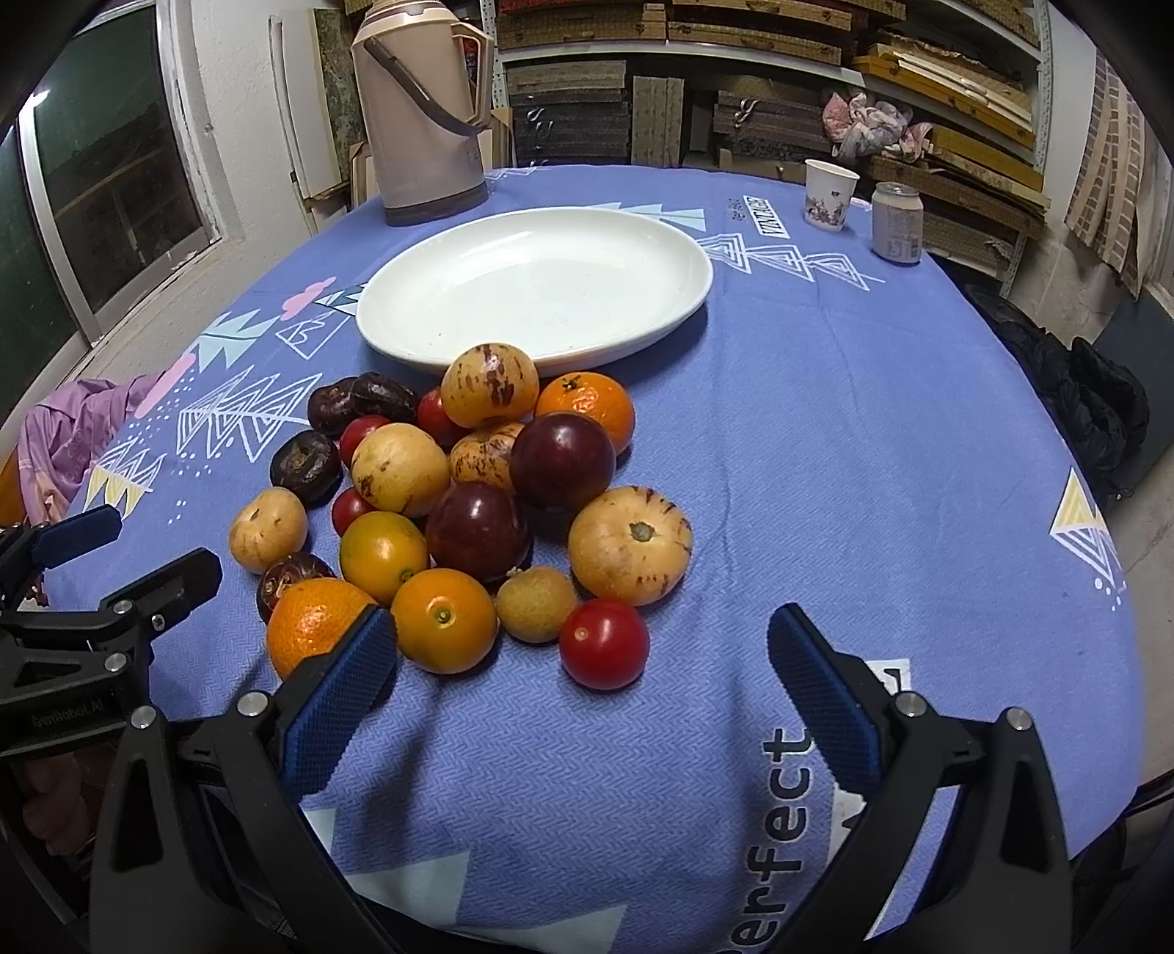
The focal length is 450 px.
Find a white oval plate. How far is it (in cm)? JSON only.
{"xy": [572, 286], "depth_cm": 32.0}
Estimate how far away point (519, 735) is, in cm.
13.7
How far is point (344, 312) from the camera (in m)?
0.35
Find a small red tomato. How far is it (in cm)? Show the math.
Position in the image: (605, 634)
Edge pixels: (559, 644), (649, 644)
Size in pixels = 649 - 559 = 90 px
True size ≈ 2.9 cm
Distance = focal length × true size / size in pixels = 450 × 2.9 / 90 = 14.5 cm
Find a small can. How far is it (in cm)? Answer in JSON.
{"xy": [899, 213], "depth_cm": 33.4}
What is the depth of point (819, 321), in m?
0.29
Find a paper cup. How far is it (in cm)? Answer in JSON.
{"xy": [829, 183], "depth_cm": 39.0}
